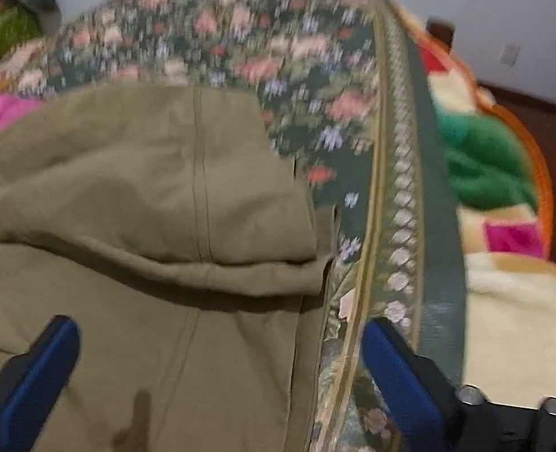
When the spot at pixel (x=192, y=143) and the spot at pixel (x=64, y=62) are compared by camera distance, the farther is the spot at pixel (x=64, y=62).
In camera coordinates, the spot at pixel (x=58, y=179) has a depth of 19 centimetres.
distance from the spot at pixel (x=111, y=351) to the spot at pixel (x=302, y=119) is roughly 27 centimetres
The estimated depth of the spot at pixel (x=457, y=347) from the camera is 15 centimetres.
